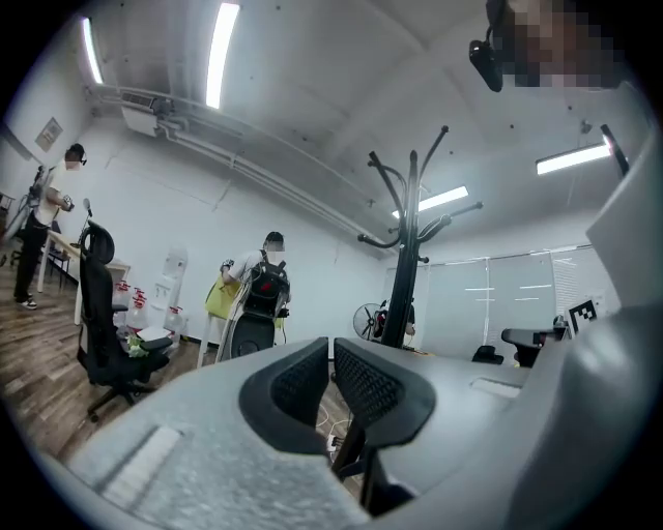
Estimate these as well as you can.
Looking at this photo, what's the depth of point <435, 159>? 217.5 centimetres.
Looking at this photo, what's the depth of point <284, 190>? 248.6 centimetres.
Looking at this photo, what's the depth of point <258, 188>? 263.0 centimetres.
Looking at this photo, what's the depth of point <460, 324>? 215.4 centimetres.
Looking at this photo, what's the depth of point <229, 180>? 234.4 centimetres.
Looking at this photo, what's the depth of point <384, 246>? 43.2 centimetres.
